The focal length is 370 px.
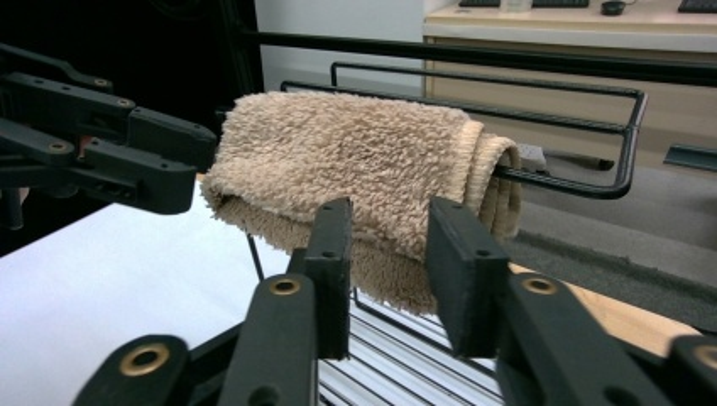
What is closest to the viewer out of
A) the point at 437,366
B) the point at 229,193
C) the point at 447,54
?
the point at 229,193

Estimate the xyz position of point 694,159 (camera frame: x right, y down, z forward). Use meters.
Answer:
(1.004, -0.128, 1.089)

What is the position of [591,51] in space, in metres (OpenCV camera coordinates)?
(0.686, -0.444, 1.072)

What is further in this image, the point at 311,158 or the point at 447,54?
the point at 447,54

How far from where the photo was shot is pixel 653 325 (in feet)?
1.267

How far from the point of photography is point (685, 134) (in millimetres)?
1075

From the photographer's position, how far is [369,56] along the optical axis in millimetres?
1468

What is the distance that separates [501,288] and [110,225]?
2.115 feet

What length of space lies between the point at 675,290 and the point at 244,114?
4.881ft

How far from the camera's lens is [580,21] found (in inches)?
42.47

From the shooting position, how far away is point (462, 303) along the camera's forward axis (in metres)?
0.075

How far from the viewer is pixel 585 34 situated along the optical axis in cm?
104.8

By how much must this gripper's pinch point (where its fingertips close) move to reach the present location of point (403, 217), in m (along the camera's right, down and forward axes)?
(0.008, -0.001, 0.020)

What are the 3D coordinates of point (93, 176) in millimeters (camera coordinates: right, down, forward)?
(-105, -10, 145)

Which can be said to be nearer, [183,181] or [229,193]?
[183,181]

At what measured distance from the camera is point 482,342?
77mm

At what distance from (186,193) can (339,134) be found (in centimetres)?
7.1

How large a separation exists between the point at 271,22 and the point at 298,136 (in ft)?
5.629

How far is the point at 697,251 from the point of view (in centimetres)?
129.2

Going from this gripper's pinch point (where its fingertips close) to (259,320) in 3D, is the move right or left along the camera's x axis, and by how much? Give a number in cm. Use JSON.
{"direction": "left", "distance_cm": 2.4}

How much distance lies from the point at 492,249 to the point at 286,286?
0.137 ft

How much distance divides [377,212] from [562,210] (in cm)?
162.7

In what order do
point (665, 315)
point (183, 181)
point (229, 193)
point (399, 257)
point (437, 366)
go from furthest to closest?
point (665, 315) > point (437, 366) > point (229, 193) > point (183, 181) > point (399, 257)

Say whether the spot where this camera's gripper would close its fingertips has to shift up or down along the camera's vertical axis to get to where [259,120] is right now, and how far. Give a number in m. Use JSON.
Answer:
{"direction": "up", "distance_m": 0.046}

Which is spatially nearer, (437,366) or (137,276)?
(437,366)

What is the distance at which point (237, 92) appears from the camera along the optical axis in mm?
1586

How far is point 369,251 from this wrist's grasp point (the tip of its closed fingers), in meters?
0.033
